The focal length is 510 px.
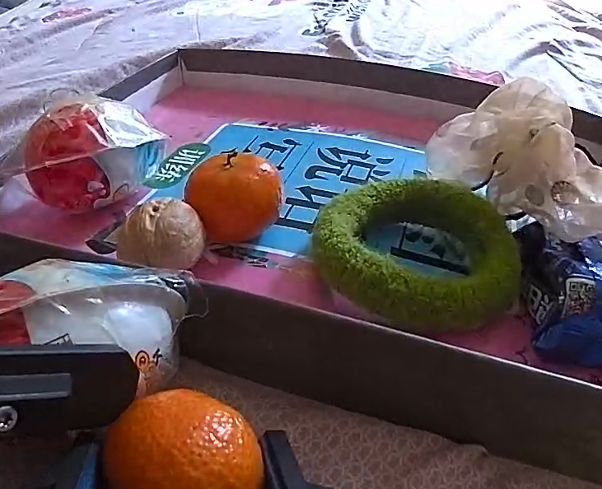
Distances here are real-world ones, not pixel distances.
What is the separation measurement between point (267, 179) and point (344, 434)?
97 mm

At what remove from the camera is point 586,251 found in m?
0.155

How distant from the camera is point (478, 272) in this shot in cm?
16.3

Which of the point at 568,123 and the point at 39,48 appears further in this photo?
the point at 39,48

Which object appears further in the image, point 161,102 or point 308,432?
point 161,102

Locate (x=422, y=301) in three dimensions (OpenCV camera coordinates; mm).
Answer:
(37, 16, 152)

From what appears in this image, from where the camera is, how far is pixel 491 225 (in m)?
0.176

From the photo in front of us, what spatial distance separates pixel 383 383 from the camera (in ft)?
0.434

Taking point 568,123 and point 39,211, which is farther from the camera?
point 39,211

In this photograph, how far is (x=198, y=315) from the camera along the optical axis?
0.442 feet

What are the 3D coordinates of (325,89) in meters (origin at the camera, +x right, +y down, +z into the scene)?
(0.019, -0.101, 0.322)

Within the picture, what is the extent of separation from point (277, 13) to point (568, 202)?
431mm

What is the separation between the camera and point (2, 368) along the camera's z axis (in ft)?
0.266

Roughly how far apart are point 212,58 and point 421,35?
22.9 centimetres

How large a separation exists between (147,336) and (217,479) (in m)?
0.039

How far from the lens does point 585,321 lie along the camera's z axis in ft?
0.457

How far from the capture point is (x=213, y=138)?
0.282 meters

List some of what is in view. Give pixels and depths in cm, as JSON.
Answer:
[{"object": "loose tangerine", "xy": [184, 474], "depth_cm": 8.8}]
